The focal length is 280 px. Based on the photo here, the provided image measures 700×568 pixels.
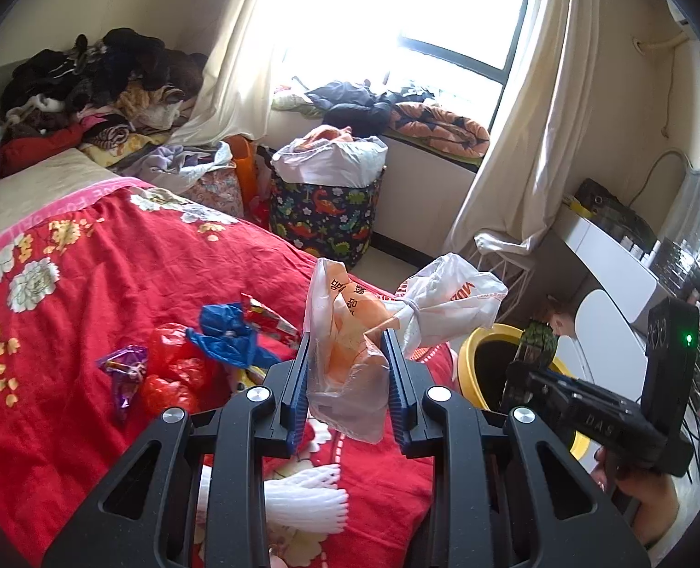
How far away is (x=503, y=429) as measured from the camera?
0.225 ft

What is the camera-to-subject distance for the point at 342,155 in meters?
1.068

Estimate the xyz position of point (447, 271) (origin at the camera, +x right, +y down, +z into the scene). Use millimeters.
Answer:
(69, -8, 191)

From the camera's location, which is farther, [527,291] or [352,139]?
[527,291]

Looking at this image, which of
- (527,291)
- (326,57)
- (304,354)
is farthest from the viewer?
(326,57)

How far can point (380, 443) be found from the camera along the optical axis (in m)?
0.241

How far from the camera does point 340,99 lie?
1.365 metres

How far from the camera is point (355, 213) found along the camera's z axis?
4.002ft

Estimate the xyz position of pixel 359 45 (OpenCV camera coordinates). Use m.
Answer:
(0.089, -1.881, 1.654)

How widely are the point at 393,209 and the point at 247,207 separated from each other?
2.788 ft

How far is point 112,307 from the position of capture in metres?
0.247

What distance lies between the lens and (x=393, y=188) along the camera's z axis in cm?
147.9

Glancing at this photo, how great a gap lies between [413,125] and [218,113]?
1110 mm

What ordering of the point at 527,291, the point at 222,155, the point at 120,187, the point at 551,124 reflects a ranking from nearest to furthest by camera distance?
the point at 120,187, the point at 551,124, the point at 222,155, the point at 527,291

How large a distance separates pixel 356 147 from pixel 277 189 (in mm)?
413

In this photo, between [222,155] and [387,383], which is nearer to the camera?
[387,383]

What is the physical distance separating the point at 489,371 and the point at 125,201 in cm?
79.1

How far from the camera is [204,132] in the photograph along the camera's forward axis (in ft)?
4.194

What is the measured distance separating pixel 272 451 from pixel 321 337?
0.058 meters

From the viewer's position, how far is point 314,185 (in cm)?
112.2

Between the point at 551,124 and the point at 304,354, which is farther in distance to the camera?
the point at 551,124

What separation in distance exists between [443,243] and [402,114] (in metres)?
0.757

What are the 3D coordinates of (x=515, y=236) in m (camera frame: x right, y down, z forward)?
(0.806, -0.227, 1.202)
